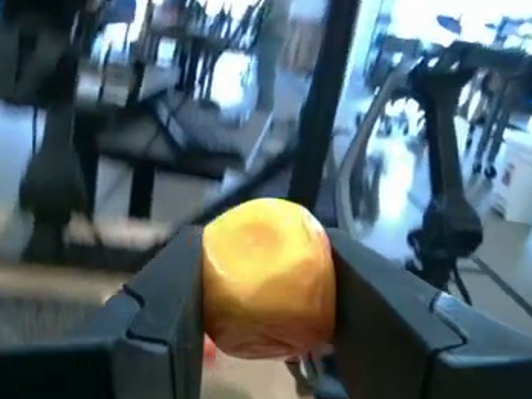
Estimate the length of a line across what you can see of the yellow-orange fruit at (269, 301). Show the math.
True size ~ 3.1 cm
Endpoints: (269, 197), (269, 358)
Size in pixels = 358 - 197 = 161 px
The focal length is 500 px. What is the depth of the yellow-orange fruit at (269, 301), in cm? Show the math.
Depth = focal length * true size / size in pixels = 500 * 3.1 / 161 = 9.6 cm
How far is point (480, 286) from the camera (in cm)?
294.6
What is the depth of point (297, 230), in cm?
9.5
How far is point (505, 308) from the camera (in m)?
2.749
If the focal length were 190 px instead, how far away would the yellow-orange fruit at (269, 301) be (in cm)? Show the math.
Depth = focal length * true size / size in pixels = 190 * 3.1 / 161 = 3.7 cm
